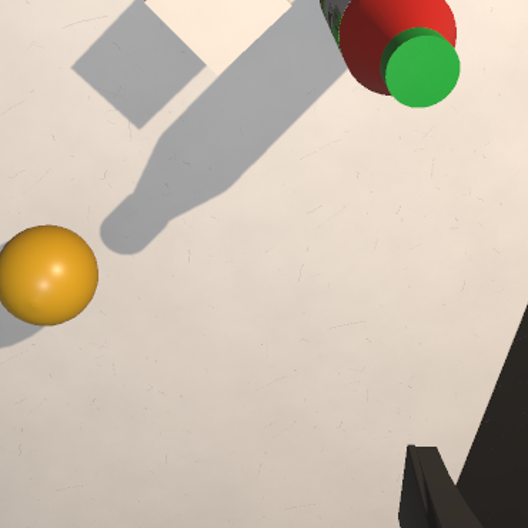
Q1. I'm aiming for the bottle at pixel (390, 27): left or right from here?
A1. Right

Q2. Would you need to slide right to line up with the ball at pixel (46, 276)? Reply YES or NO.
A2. NO

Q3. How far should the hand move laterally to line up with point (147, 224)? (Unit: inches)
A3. Left: 2.5 inches

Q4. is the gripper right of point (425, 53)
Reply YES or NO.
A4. NO

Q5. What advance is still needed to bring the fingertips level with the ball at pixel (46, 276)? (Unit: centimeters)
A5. Approx. 29.4 centimeters

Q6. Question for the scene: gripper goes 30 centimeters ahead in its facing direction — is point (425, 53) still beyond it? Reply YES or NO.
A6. NO

